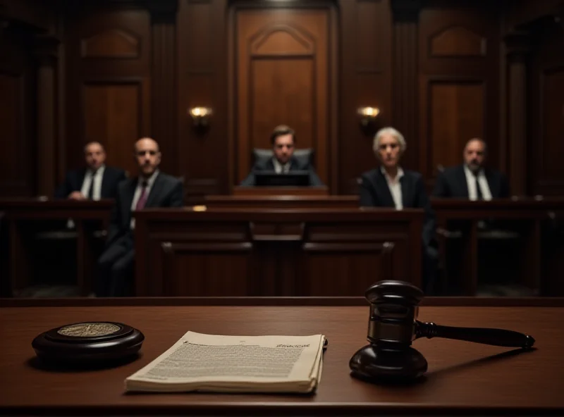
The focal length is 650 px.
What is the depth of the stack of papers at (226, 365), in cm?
102.4
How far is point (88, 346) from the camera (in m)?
1.062
